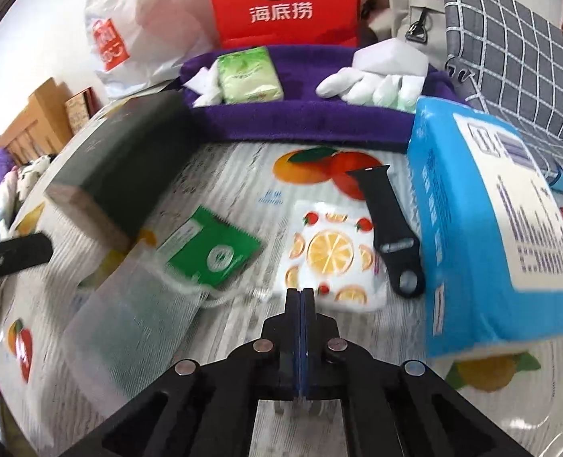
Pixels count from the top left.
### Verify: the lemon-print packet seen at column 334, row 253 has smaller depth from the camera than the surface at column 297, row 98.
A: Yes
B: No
A

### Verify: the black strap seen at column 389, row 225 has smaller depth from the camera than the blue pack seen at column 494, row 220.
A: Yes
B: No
B

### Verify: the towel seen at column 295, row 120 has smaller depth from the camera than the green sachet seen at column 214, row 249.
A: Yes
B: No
B

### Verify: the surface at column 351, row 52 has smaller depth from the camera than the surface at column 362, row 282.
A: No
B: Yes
A

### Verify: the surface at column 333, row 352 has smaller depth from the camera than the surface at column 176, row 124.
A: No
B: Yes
B

